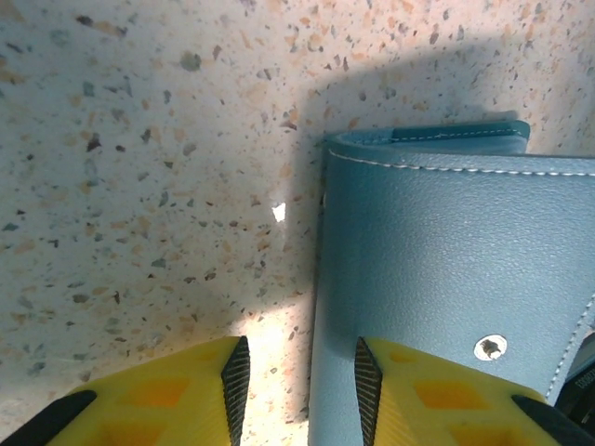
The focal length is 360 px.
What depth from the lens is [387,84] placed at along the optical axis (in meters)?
0.090

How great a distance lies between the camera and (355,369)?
0.093 meters

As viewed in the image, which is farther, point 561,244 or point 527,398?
point 561,244

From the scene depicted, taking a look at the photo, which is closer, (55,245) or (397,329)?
(55,245)

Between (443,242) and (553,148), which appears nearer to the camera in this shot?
(443,242)

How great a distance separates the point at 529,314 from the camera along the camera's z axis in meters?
0.093

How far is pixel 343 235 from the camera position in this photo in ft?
0.285

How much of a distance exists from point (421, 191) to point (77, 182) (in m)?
0.068

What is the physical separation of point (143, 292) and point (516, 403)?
7.4 centimetres

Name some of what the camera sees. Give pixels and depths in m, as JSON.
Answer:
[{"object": "snap-dot cover", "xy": [446, 269], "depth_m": 0.085}]

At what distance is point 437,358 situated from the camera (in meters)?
0.075

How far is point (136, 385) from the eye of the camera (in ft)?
0.215

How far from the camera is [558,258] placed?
0.282 ft

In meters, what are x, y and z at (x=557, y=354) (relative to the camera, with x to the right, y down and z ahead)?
(0.072, 0.037, 0.099)

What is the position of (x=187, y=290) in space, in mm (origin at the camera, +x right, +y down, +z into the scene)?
(-26, 16, 85)

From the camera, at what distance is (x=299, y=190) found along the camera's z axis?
0.090 meters

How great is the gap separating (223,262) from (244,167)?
2.3 centimetres

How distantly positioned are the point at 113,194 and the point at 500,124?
0.111m
